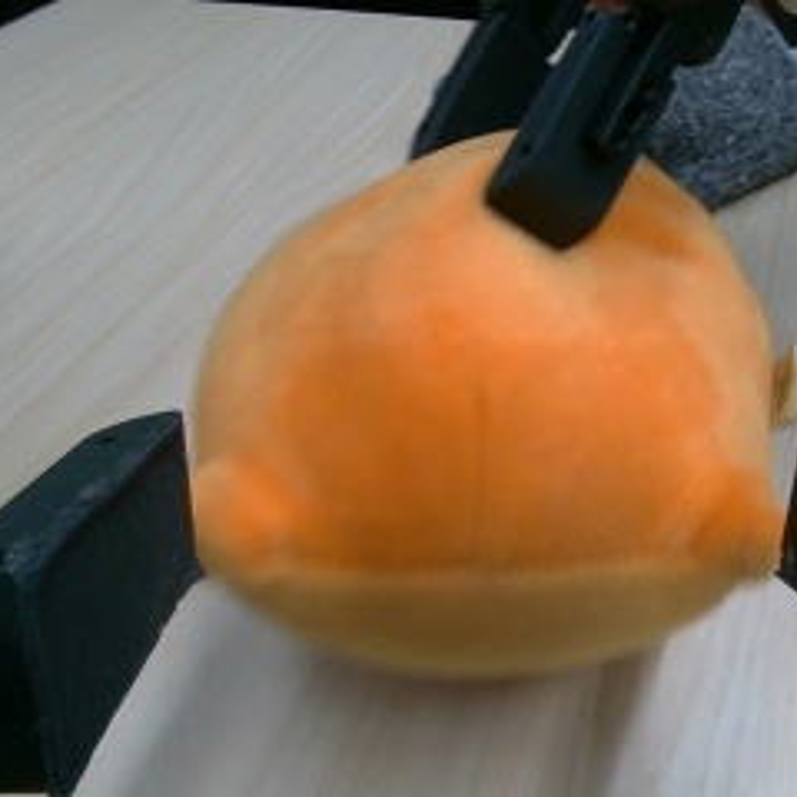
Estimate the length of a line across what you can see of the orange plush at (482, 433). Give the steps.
Real size ≈ 10.1 cm
Endpoints: (463, 146), (499, 672)
Apparent size = √((499 − 463)² + (672 − 146)²) = 527 px
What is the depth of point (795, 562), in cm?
9.5
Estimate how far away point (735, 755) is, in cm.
16.1
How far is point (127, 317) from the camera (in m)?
0.283
